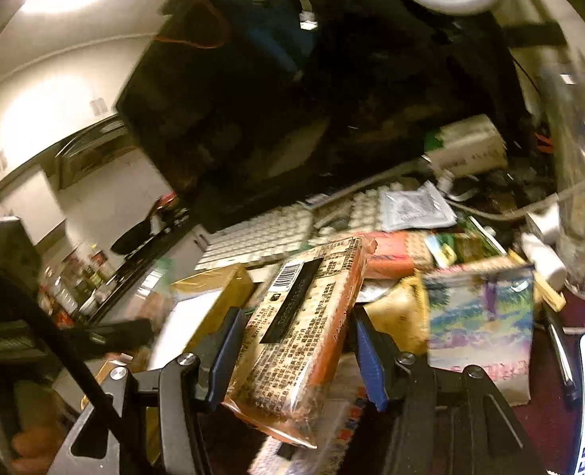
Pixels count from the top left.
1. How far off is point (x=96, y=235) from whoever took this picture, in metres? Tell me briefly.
In camera coordinates, point (x=96, y=235) has a depth of 1.183 metres.
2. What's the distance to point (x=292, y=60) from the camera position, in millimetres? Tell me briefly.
In this image, the depth of point (x=292, y=60) is roughly 281 millimetres.
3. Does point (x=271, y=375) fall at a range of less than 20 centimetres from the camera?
Yes
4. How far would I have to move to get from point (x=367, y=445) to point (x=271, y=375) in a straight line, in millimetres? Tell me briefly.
The real-world distance between point (x=367, y=445) and point (x=271, y=375) is approximately 87 millimetres.
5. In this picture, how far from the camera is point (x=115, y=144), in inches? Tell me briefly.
Point (x=115, y=144) has a depth from the camera of 45.9 inches.
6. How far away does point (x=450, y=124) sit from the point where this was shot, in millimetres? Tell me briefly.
The z-distance from the camera to point (x=450, y=124) is 255 millimetres.
